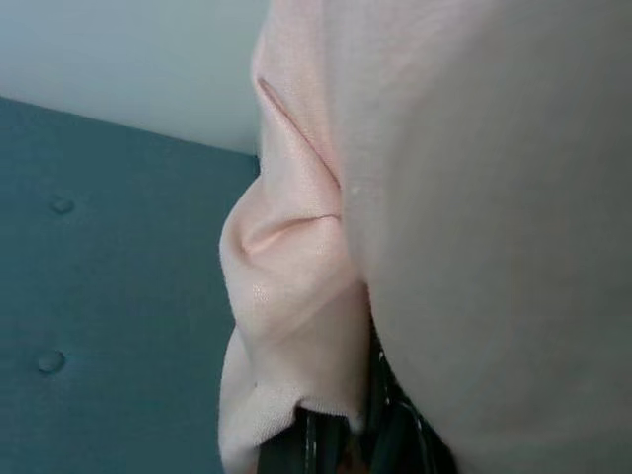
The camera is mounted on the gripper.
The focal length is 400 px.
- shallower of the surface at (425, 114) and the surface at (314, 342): The surface at (314, 342)
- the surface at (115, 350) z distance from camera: 0.390 m
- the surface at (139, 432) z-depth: 0.353 m
